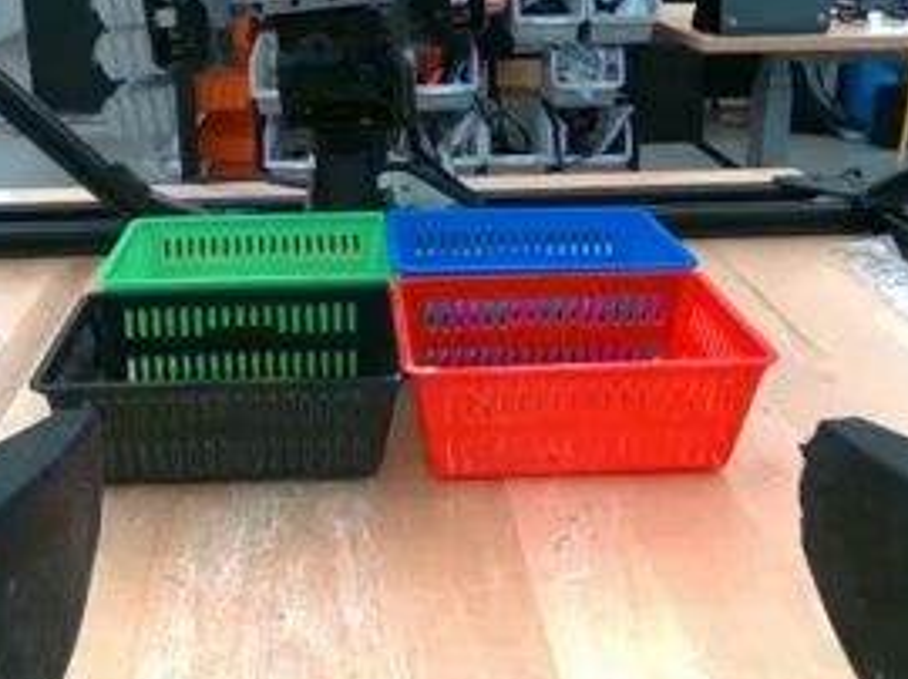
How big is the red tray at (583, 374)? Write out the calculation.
Physical size ≈ 14.1 cm
Edge pixels: (411, 379), (767, 367)
Size in pixels = √((767 - 411)² + (379 - 367)²) = 356 px
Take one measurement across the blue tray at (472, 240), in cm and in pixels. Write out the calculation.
Physical size ≈ 15.5 cm
Edge pixels: (391, 242), (681, 242)
Size in pixels = 681 - 391 = 290 px
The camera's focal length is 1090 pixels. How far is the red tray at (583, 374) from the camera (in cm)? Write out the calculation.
Distance from the camera = focal length · physical size / size in pixels = 1090 · 14.1 / 356 = 43.2 cm
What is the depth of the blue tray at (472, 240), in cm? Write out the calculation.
Distance from the camera = focal length · physical size / size in pixels = 1090 · 15.5 / 290 = 58.3 cm
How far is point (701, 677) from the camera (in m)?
0.34
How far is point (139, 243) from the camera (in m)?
0.60
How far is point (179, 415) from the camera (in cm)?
43.9
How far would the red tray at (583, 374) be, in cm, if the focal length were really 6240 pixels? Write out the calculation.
Distance from the camera = focal length · physical size / size in pixels = 6240 · 14.1 / 356 = 247.1 cm
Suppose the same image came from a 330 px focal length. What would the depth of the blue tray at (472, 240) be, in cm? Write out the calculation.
Distance from the camera = focal length · physical size / size in pixels = 330 · 15.5 / 290 = 17.6 cm
